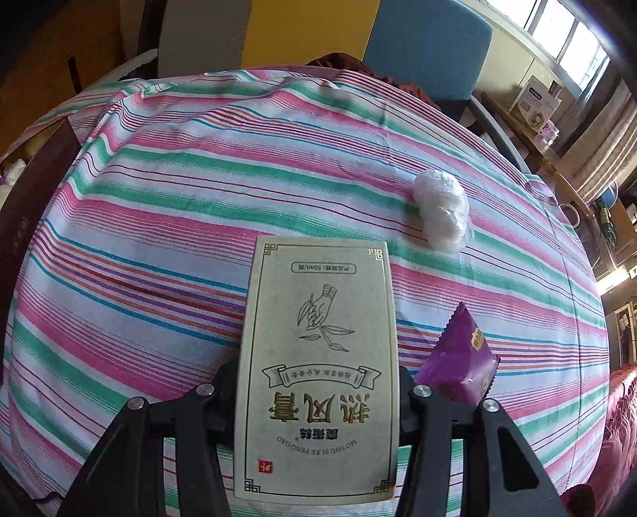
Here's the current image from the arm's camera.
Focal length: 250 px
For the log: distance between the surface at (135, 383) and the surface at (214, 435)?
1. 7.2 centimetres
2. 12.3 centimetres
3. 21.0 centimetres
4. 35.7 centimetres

1

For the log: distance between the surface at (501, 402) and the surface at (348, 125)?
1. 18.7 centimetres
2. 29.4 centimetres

2

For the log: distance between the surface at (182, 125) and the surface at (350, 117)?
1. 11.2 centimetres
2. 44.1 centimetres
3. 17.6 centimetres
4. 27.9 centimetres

3

